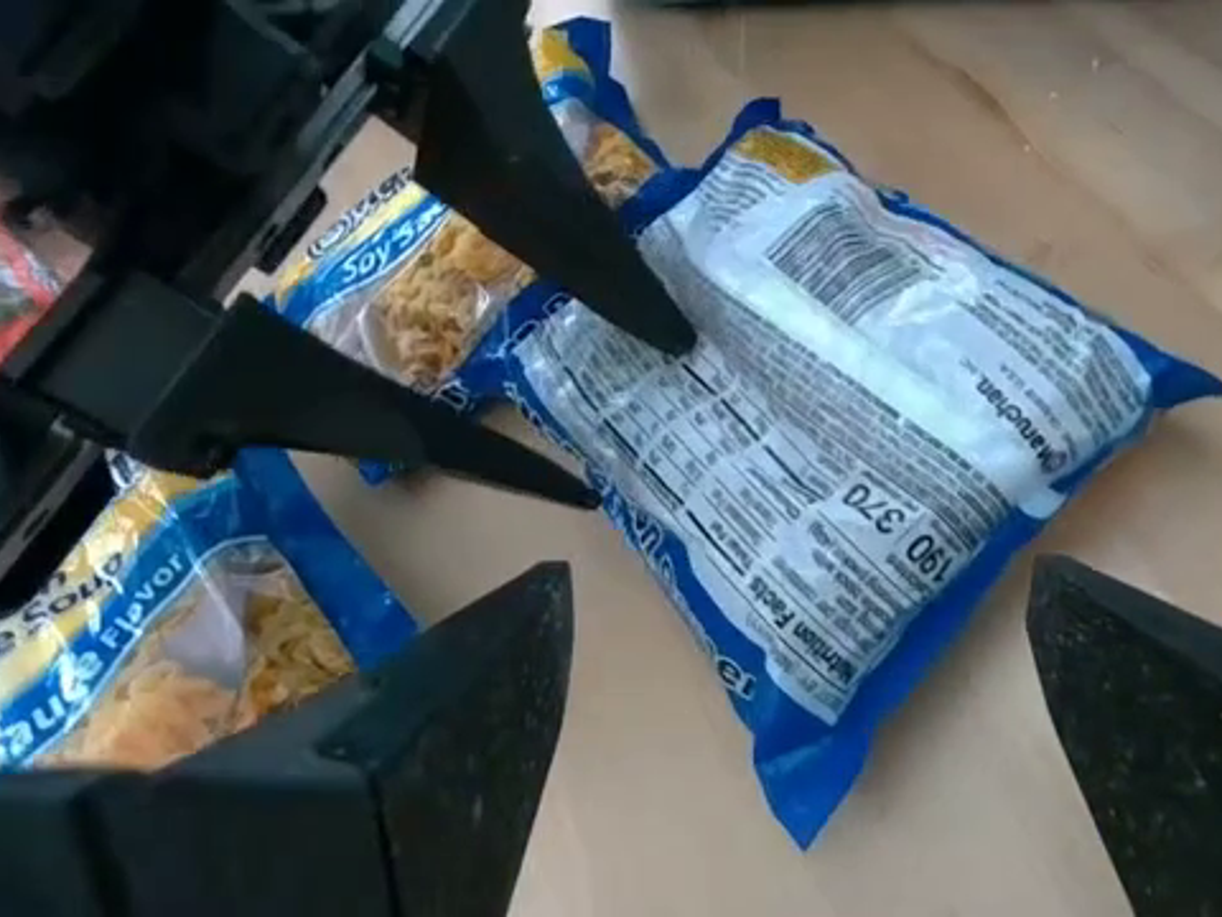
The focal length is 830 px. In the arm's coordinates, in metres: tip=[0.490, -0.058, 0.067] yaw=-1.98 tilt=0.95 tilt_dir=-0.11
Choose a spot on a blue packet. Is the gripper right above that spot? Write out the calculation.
Blue packet: pixel (400, 284)
Where the gripper would land: (900, 707)
Error right in the image ≈ -0.125 m
Error up in the image ≈ 0.125 m
Image right, in the arm's axes = (cos(yaw), sin(yaw)) = (cos(-1.98), sin(-1.98)) = (-0.398, -0.917)
Image up, in the arm's axes = (-sin(yaw), cos(yaw)) = (0.917, -0.398)
Move = error right · image right + error up · image up = -0.125 · (-0.398, -0.917) + 0.125 · (0.917, -0.398) = (0.164, 0.065) m
New position = tip + move = (0.490, -0.058) + (0.164, 0.065) = (0.654, 0.007) m
Length of the move = √(0.164² + 0.065²) = 0.176 m
Lined up (within 0.02 m)? 0.176 ≥ 0.02, so no
